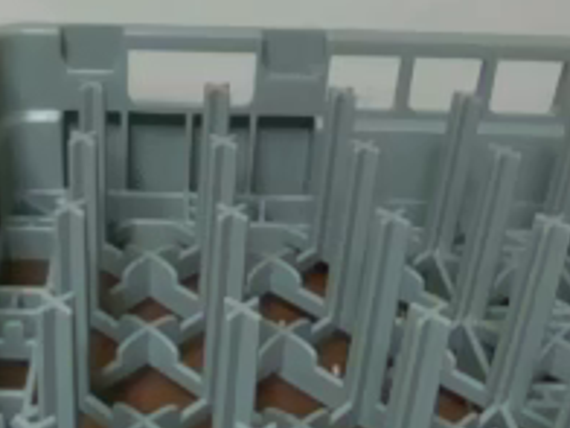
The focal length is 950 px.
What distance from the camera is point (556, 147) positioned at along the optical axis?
0.44m

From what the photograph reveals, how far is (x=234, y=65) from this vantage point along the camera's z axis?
1.597ft

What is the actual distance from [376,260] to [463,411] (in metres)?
0.07

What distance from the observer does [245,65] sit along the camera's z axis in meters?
0.48

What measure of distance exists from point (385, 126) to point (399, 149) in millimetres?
13

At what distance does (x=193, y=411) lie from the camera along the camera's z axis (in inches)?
13.07

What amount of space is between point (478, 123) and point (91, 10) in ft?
0.85

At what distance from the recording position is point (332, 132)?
1.416 feet

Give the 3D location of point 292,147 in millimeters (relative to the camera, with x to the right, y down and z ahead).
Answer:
(2, -31, 449)

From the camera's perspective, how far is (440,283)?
1.400 ft

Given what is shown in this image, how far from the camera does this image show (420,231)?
0.45 metres

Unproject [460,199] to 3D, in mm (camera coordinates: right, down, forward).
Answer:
(77, -6, 440)

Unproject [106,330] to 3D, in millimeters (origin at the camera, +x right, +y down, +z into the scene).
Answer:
(-71, 46, 368)

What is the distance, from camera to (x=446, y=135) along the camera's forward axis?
0.43 m

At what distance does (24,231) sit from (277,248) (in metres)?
0.12

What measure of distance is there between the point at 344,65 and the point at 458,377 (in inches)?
6.57

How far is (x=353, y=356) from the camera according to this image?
35.2 cm

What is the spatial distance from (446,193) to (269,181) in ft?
0.27
